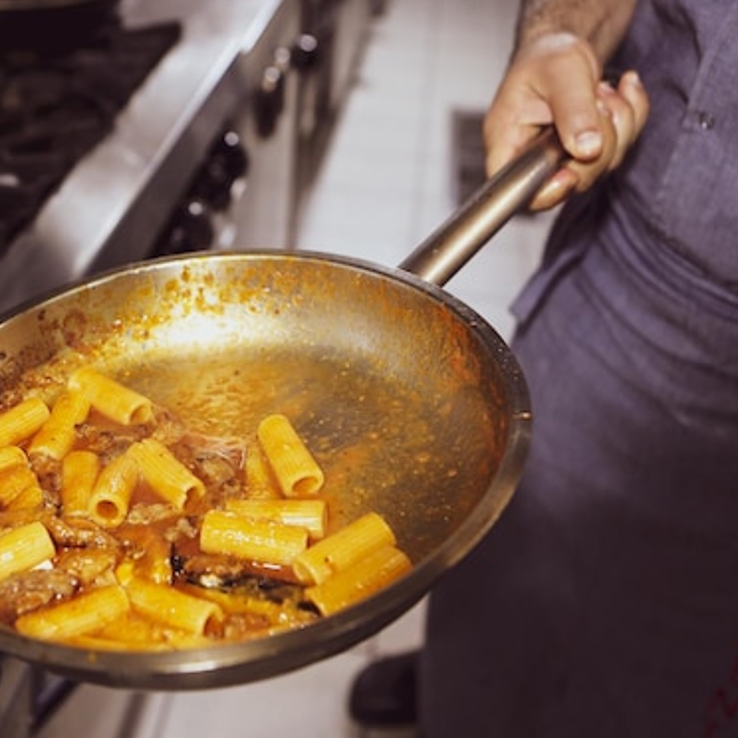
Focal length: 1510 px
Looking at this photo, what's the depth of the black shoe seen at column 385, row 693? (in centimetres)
130 cm

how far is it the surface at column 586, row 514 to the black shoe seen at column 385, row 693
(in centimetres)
35 cm

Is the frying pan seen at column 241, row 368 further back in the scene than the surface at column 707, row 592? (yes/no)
No

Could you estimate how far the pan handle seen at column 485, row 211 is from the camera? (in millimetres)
748 mm

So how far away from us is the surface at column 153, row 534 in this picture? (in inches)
28 in

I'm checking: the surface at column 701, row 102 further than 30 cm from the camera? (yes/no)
Yes

